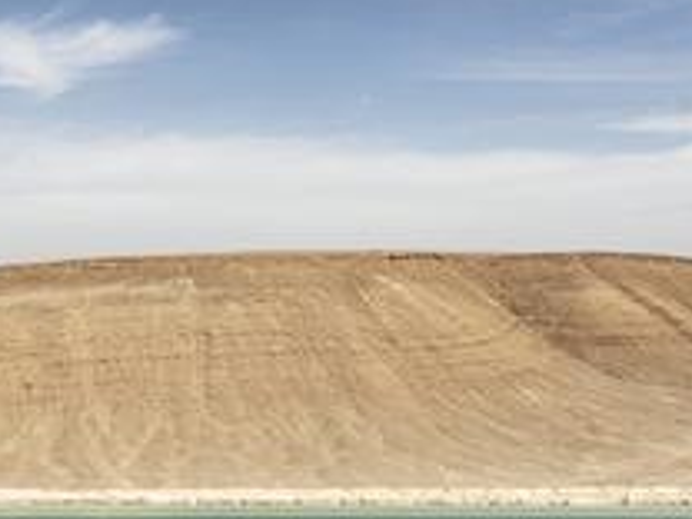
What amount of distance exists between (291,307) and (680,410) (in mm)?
10972

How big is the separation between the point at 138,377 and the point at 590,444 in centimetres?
1064

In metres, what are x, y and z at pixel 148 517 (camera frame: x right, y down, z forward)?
(-2.80, 3.74, 16.39)

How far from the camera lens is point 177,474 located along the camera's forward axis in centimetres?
2148

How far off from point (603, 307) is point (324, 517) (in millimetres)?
23022

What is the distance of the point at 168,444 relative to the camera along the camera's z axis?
76.2 ft

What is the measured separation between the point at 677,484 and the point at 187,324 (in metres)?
14.6

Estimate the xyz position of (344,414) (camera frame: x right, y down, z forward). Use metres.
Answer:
(0.02, 3.52, 25.20)

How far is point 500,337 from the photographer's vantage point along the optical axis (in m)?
32.5

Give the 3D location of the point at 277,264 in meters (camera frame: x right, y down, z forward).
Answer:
(-1.99, 0.21, 34.89)

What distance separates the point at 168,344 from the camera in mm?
28532

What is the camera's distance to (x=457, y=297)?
35.5m

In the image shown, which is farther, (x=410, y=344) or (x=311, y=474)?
(x=410, y=344)

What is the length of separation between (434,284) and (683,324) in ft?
28.4

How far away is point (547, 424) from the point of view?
2554cm

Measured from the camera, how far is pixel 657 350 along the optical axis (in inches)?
1338

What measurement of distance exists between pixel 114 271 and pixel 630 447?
63.2ft

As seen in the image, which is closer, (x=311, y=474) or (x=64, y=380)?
(x=311, y=474)

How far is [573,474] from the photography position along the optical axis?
830 inches

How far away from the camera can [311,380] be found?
26961 millimetres
